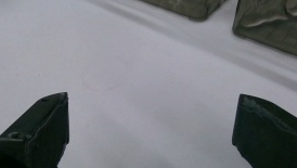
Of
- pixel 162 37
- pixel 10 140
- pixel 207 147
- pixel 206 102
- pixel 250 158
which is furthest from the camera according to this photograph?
pixel 162 37

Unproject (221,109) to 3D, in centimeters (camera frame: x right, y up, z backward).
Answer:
(4.8, -1.7, -16.0)

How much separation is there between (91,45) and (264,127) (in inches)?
6.74

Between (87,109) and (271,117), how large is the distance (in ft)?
0.409

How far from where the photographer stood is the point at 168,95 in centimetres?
17.1

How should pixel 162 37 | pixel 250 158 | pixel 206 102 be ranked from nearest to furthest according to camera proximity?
1. pixel 250 158
2. pixel 206 102
3. pixel 162 37

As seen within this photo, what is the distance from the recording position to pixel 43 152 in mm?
71

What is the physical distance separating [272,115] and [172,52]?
12.6cm

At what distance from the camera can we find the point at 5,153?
61 millimetres

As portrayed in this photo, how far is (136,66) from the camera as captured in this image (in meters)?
0.193

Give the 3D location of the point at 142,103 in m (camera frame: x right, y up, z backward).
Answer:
(-0.005, -0.014, -0.169)

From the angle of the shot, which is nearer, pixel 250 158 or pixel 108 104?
pixel 250 158

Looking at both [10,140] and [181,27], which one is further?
[181,27]

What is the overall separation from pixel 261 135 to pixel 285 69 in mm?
112

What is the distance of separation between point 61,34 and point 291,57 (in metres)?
0.203

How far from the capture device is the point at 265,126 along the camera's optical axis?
83 millimetres

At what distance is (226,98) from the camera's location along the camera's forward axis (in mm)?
165

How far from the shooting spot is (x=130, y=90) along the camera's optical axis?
0.178 m

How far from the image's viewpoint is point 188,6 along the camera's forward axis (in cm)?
22.0

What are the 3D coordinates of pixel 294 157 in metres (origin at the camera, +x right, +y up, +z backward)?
(0.041, -0.021, -0.070)

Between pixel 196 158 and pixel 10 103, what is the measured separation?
0.488ft

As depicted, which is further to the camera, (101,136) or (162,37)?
(162,37)

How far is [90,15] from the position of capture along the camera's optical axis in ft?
0.818
